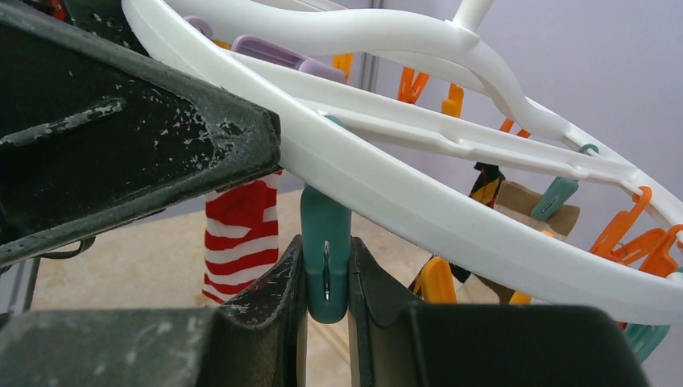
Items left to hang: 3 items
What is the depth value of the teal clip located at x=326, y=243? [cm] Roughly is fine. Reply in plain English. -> Roughly 11 cm.
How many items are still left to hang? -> There are 3 items left to hang.
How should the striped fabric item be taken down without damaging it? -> Open whatever is holding it first, then lift the fabric away gently instead of tugging on it.
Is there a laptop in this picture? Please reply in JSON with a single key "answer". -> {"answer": "no"}
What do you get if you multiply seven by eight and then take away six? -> Seven times eight is 56, and taking away six leaves 50.
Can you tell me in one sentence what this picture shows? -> A dark gripper is closed around a teal clip on a white plastic hanging rack, with other colorful clips and a red-and-white striped cloth item in view.
